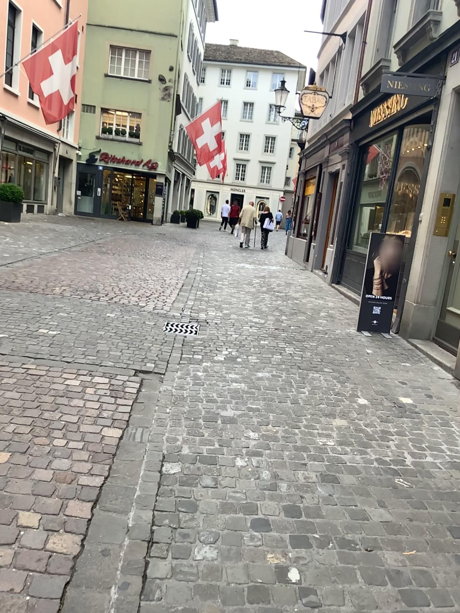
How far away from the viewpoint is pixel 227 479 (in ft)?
8.48

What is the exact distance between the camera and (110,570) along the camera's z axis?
73.1 inches

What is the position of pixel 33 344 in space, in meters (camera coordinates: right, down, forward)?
(-1.60, 0.37, 4.16)

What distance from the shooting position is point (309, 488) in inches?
101

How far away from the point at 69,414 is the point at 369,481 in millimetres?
1754

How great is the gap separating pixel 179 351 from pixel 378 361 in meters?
1.88

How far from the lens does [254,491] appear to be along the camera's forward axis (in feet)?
8.18

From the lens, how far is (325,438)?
316 cm

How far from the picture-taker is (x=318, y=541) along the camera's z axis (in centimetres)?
214

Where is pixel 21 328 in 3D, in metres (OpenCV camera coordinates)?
(-1.83, 0.25, 4.50)

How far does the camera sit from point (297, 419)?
341cm

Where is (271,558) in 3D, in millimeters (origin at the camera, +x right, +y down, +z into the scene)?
(164, 1021, 2014)

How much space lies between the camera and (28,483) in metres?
2.29

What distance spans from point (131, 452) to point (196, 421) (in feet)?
1.91

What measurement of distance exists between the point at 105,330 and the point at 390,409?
2.67 meters

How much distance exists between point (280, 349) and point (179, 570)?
3.14 meters

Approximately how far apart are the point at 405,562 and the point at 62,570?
1.33 m

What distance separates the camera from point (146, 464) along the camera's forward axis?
8.61 ft
